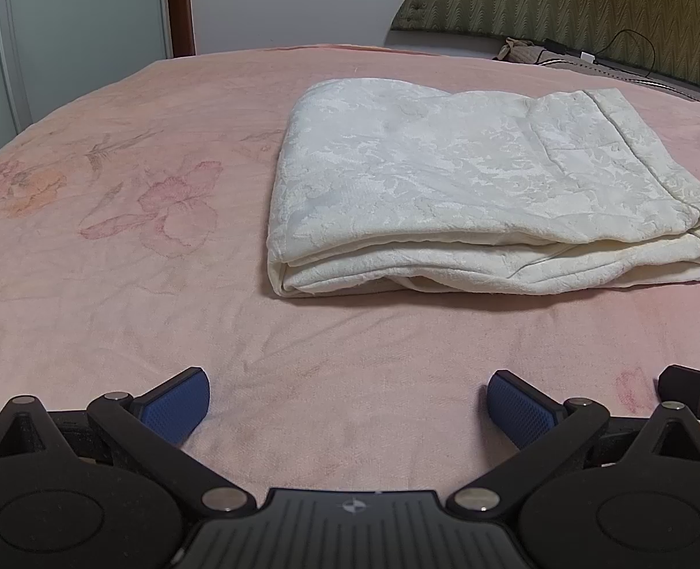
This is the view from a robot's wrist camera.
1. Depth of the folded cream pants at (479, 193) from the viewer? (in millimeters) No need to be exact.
187 millimeters
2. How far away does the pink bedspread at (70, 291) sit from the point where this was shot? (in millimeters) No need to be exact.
164 millimeters
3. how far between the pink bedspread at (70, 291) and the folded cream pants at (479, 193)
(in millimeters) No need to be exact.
192 millimeters
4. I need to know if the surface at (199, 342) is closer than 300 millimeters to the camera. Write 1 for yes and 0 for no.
1
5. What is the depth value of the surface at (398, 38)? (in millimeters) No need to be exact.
1301 millimeters
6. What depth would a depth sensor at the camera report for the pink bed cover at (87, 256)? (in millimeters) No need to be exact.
185 millimeters
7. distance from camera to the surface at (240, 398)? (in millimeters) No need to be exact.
131 millimeters
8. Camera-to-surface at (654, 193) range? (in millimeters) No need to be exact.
200 millimeters
